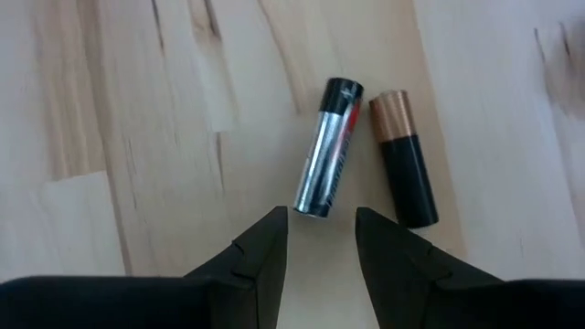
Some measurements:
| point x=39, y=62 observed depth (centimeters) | 11.7 |
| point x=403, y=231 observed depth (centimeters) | 8.1 |
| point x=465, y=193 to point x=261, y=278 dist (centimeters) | 9.0 |
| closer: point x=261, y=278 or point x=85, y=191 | point x=261, y=278 |
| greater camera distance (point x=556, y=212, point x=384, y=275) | point x=556, y=212 |
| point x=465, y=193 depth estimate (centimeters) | 11.4 |
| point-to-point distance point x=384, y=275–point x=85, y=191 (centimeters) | 11.4 |
